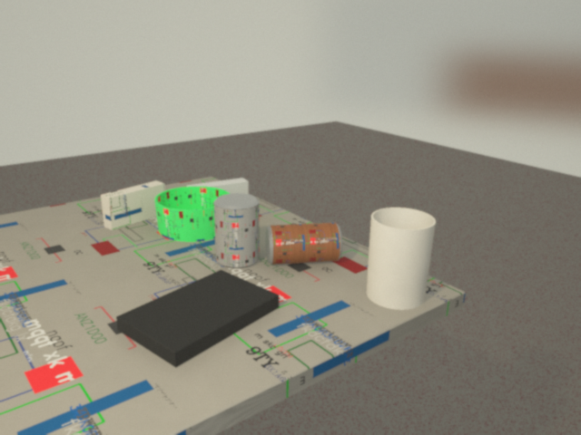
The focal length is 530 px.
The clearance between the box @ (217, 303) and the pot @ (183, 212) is 17 cm.
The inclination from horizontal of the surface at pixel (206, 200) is 87 deg.
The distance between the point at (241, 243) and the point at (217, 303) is 15 cm.
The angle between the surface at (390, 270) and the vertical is 1 deg.
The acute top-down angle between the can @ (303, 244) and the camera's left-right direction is 10 deg.
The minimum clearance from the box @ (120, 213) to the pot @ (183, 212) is 3 cm.
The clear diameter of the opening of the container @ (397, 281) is 9 cm.
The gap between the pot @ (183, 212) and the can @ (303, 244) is 12 cm.
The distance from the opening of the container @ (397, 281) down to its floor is 12 cm.
